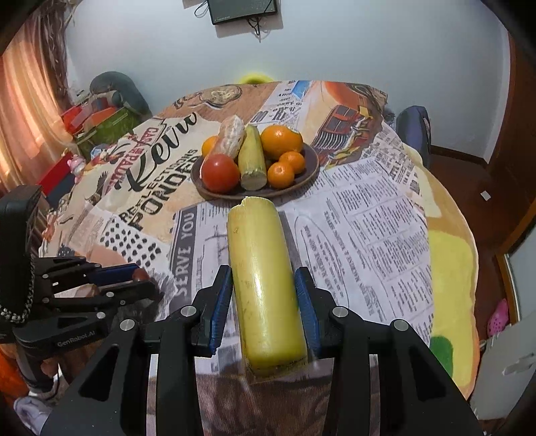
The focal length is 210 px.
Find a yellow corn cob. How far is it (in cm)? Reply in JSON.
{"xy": [272, 339], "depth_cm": 9.0}
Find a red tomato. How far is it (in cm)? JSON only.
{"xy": [220, 173], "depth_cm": 23.6}
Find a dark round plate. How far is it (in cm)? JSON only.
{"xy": [239, 193], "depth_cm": 26.5}
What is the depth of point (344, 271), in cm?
18.5
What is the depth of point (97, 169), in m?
0.364
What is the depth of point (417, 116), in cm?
88.9
